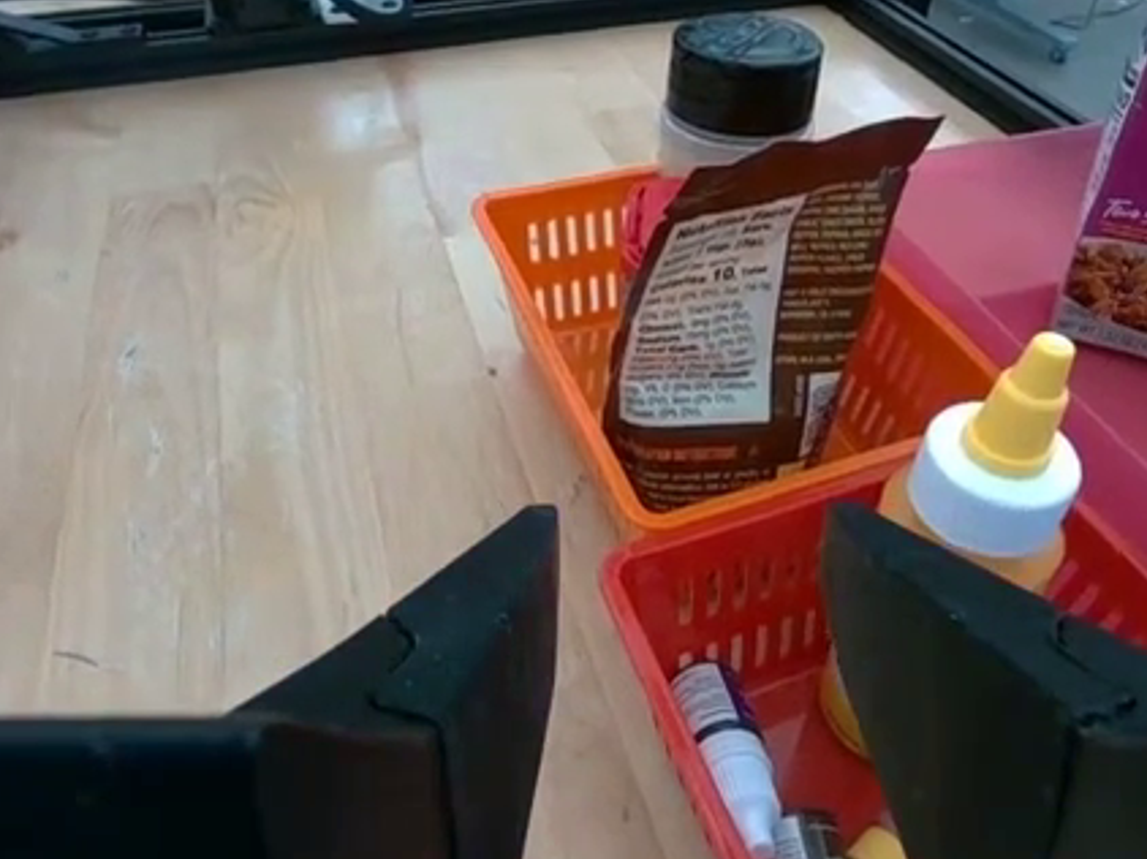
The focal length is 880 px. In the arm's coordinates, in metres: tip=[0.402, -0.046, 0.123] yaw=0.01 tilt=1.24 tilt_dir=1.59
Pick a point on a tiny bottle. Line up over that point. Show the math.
Tiny bottle: at (732, 738)
Spot straight below the gripper: below the image
Error right in the image ≈ 0.016 m
Error up in the image ≈ 0.028 m
Image right, in the arm's axes = (cos(yaw), sin(yaw)) = (cos(0.01), sin(0.01)) = (1.000, 0.010)
Image up, in the arm's axes = (-sin(yaw), cos(yaw)) = (-0.010, 1.000)
Move = error right × image right + error up × image up = 0.016 × (1.000, 0.010) + 0.028 × (-0.010, 1.000) = (0.016, 0.028) m
Goal = tip + move = (0.402, -0.046) + (0.016, 0.028) = (0.418, -0.018) m
Length of the move = √(0.016² + 0.028²) = 0.032 m
Lined up before moving (within 0.02 m)? 0.032 ≥ 0.02, so no
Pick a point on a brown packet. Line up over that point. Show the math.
Brown packet: at (756, 311)
Spot straight below the gripper: below the image
Error right in the image ≈ 0.026 m
Error up in the image ≈ 0.105 m
Image right, in the arm's axes = (cos(yaw), sin(yaw)) = (cos(0.01), sin(0.01)) = (1.000, 0.010)
Image up, in the arm's axes = (-sin(yaw), cos(yaw)) = (-0.010, 1.000)
Move = error right × image right + error up × image up = 0.026 × (1.000, 0.010) + 0.105 × (-0.010, 1.000) = (0.025, 0.105) m
Goal = tip + move = (0.402, -0.046) + (0.025, 0.105) = (0.427, 0.059) m
Length of the move = √(0.025² + 0.105²) = 0.108 m
Lined up before moving (within 0.02 m)? 0.108 ≥ 0.02, so no
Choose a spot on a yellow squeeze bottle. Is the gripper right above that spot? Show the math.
Yellow squeeze bottle: at (985, 498)
Spot straight below the gripper: below the image
Error right in the image ≈ 0.054 m
Error up in the image ≈ 0.031 m
Image right, in the arm's axes = (cos(yaw), sin(yaw)) = (cos(0.01), sin(0.01)) = (1.000, 0.010)
Image up, in the arm's axes = (-sin(yaw), cos(yaw)) = (-0.010, 1.000)
Move = error right × image right + error up × image up = 0.054 × (1.000, 0.010) + 0.031 × (-0.010, 1.000) = (0.054, 0.032) m
Goal = tip + move = (0.402, -0.046) + (0.054, 0.032) = (0.456, -0.014) m
Length of the move = √(0.054² + 0.032²) = 0.063 m
Lined up (within 0.02 m)? 0.063 ≥ 0.02, so no
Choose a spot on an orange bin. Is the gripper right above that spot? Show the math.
Orange bin: at (577, 303)
Spot straight below the gripper: below the image
Error right in the image ≈ -0.022 m
Error up in the image ≈ 0.200 m
Image right, in the arm's axes = (cos(yaw), sin(yaw)) = (cos(0.01), sin(0.01)) = (1.000, 0.010)
Image up, in the arm's axes = (-sin(yaw), cos(yaw)) = (-0.010, 1.000)
Move = error right × image right + error up × image up = -0.022 × (1.000, 0.010) + 0.200 × (-0.010, 1.000) = (-0.024, 0.200) m
Goal = tip + move = (0.402, -0.046) + (-0.024, 0.200) = (0.378, 0.154) m
Length of the move = √((-0.024)² + 0.200²) = 0.201 m
Lined up (within 0.02 m)? 0.201 ≥ 0.02, so no
